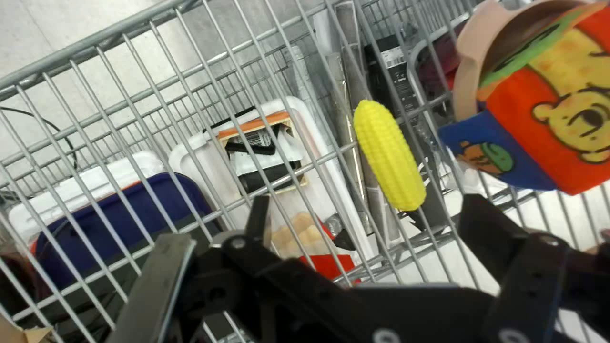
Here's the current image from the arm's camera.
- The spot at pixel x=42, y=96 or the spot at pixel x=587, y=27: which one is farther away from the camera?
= spot at pixel x=42, y=96
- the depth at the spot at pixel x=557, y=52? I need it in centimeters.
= 18.3
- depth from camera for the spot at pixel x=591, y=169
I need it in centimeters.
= 19.2
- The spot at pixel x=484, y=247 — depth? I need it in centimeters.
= 14.1
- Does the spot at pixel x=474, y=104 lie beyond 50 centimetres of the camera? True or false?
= False.
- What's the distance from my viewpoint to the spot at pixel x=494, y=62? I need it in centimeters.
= 23.0
